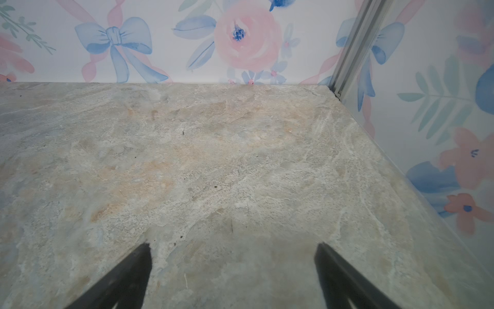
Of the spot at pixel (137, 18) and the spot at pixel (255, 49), the spot at pixel (137, 18) is higher.
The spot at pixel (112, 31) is 8.5 centimetres above the table.
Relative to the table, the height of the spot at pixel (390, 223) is 0.0 centimetres.
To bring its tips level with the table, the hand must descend 8.1 centimetres.
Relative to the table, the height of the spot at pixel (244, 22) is 10.2 centimetres.
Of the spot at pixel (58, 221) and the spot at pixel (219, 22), the spot at pixel (219, 22) is higher.
